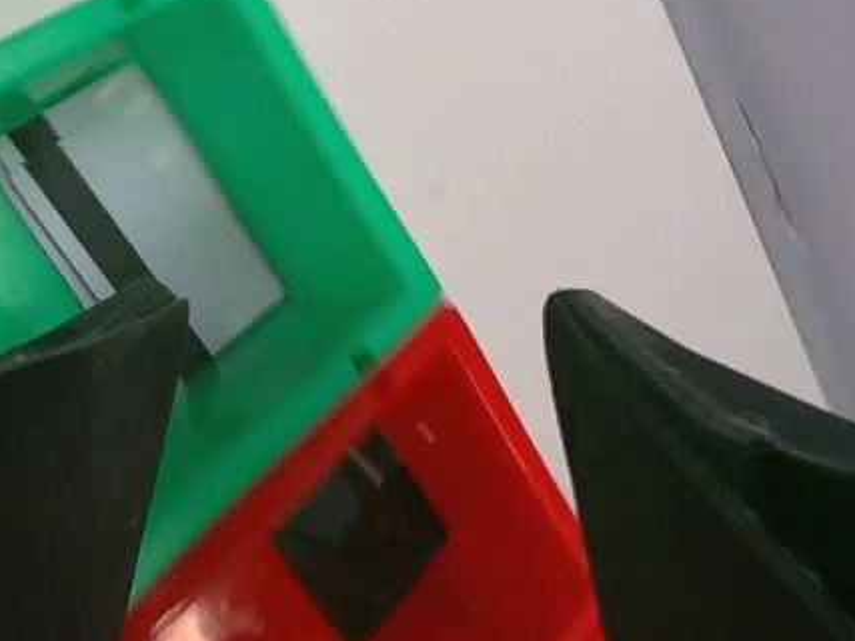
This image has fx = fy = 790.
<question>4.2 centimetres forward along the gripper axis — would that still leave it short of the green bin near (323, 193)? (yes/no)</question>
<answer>Yes.</answer>
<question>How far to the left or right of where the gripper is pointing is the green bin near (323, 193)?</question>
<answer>The off-center distance of the green bin near (323, 193) from the gripper centerline is 1.3 centimetres left.</answer>
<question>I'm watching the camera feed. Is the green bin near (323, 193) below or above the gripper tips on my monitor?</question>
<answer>The green bin near (323, 193) appears above the gripper tips in the image.</answer>
